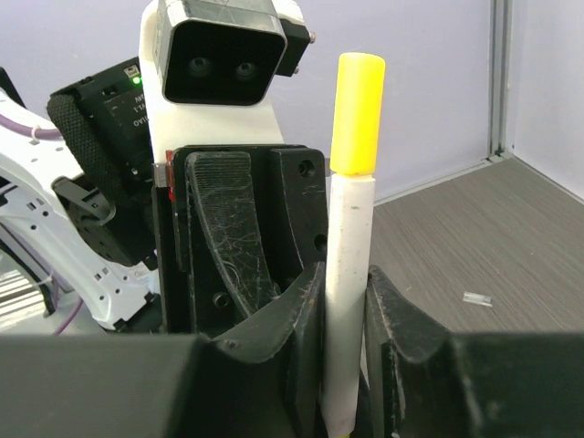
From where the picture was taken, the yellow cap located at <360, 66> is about 9.7 cm away.
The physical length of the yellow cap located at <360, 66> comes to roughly 3.0 cm.
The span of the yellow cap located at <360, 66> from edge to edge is 1.2 cm.
